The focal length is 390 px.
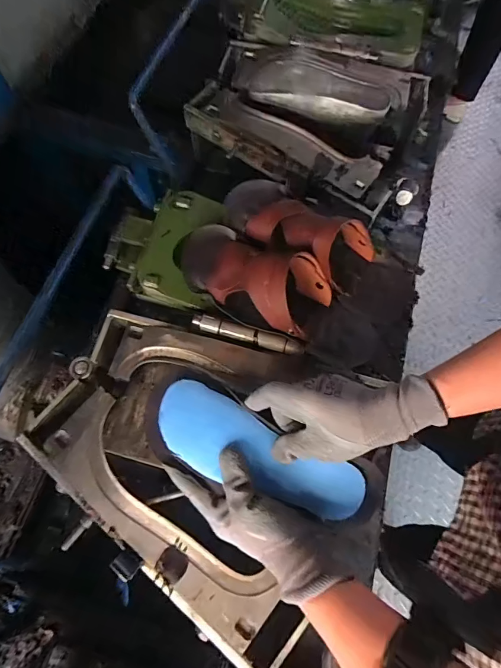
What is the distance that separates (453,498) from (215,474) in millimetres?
526

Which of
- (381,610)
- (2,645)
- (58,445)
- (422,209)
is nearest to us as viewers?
(381,610)

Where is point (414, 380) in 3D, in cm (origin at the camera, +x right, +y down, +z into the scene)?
(15.1, 4.3, 35.6)

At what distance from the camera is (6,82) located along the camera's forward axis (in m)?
0.93

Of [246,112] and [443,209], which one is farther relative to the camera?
[443,209]

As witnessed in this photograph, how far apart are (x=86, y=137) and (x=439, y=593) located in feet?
4.02

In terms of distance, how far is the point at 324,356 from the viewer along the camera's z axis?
1.541 feet

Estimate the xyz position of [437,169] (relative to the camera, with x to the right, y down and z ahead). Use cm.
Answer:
(85.3, -75.1, 176.0)

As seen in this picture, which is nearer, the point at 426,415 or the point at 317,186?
the point at 426,415

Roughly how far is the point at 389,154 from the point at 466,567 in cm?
76.4

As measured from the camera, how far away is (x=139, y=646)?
1.674 ft

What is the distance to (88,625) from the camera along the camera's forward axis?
1.683 feet

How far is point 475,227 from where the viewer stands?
5.257 ft

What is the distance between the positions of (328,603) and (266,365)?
0.787ft

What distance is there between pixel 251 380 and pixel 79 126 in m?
0.96

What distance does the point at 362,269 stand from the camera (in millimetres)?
528

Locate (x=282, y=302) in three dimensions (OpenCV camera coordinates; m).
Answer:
(0.036, -0.035, 0.438)

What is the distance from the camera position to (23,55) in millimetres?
931

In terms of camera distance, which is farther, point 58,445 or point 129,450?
point 129,450

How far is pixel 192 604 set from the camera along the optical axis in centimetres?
39.9

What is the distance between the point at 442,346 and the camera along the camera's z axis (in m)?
1.36

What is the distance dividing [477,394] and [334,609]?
217 mm

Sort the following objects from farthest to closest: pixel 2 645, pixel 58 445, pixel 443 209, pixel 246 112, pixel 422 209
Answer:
pixel 443 209 → pixel 422 209 → pixel 246 112 → pixel 2 645 → pixel 58 445
